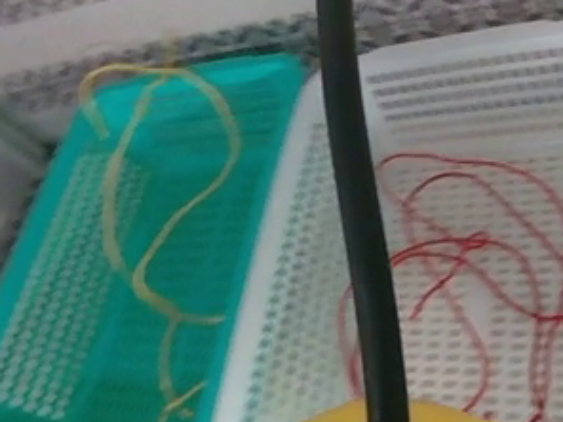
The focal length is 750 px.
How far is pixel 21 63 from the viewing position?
0.845 m

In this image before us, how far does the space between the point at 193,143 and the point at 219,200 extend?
6.9 cm

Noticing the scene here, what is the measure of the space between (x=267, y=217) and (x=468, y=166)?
0.173 metres

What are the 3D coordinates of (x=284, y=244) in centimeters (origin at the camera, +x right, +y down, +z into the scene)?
(0.3, 2.3, 55.2)

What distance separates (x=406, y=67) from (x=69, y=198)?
34.8 centimetres

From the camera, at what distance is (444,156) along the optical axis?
612 millimetres

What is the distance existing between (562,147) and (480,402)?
20.4cm

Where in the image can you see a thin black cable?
(335, 33)

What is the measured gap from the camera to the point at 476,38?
53.1 centimetres

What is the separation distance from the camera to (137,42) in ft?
2.489

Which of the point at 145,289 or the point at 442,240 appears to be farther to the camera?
the point at 145,289

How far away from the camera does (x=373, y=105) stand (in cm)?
61.1

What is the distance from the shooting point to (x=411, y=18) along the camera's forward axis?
623 mm

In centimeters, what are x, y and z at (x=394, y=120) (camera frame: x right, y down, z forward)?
(9.5, -7.6, 61.7)

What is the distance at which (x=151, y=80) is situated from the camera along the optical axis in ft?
2.330

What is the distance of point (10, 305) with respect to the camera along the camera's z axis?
0.678 metres

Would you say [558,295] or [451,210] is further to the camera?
[451,210]

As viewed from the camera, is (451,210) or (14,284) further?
(14,284)
